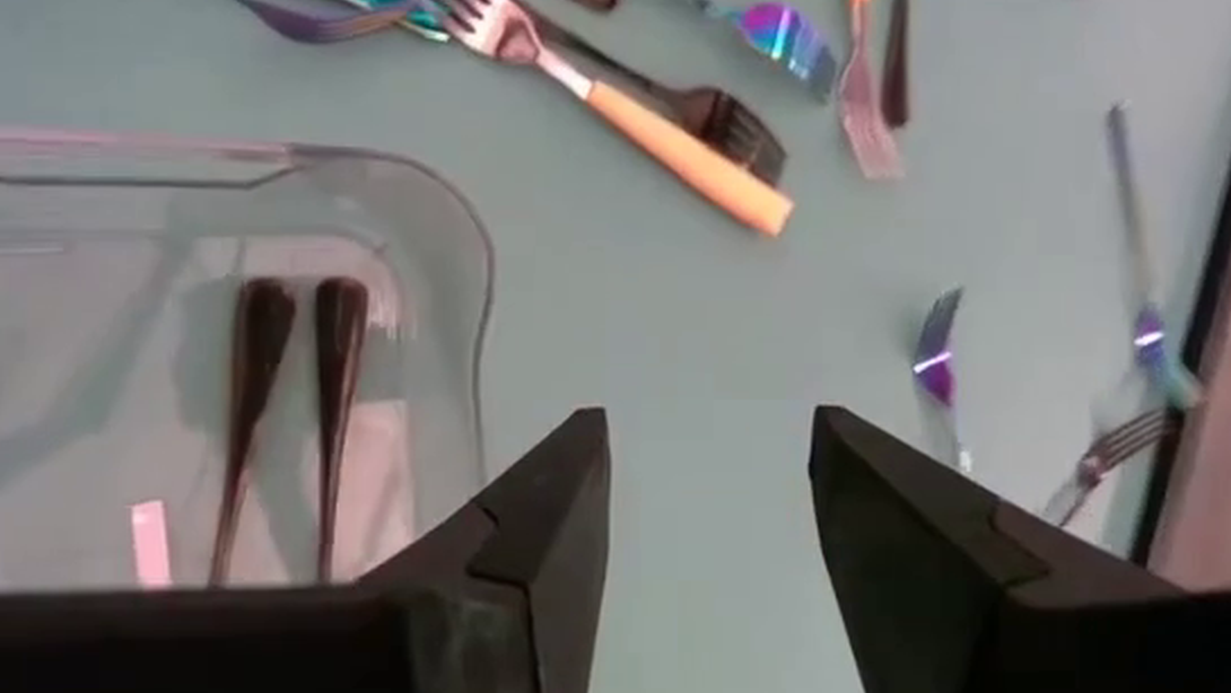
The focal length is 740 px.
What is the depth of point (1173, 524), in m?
0.496
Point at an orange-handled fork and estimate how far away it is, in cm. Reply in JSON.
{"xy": [484, 19], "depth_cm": 29.3}
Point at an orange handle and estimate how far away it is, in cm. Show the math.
Location: (719, 179)
Opposite edges: (588, 96), (784, 222)
Span in the image = √((784 − 588)² + (222 − 96)²) = 233 px
True span ≈ 10.8 cm
Depth = focal length × true span / span in the image = 740 × 10.8 / 233 = 34.3 cm
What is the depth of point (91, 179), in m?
0.244
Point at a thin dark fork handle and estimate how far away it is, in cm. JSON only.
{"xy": [267, 301], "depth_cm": 26.7}
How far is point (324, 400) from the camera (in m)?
0.277
